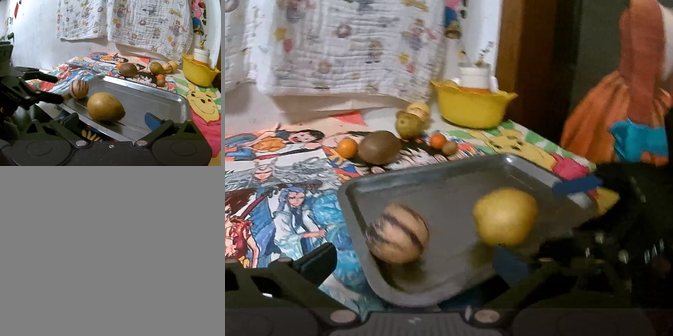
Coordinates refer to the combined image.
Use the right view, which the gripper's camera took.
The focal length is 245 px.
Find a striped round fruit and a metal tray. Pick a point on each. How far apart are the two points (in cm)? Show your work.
Striped round fruit: at (400, 238), depth ≈ 18.0 cm
Metal tray: at (446, 175), depth ≈ 35.6 cm
Difference in the image plane ≈ 7.9 cm
Depth difference = 35.6 - 18.0 = 17.6 cm
Distance = √(difference in the image plane² + depth difference²) = √(7.9² + 17.6²) = 19.3 cm
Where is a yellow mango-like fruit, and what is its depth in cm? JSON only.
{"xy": [506, 217], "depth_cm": 19.7}
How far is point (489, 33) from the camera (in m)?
0.63
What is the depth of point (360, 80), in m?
0.52
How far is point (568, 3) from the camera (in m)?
0.52
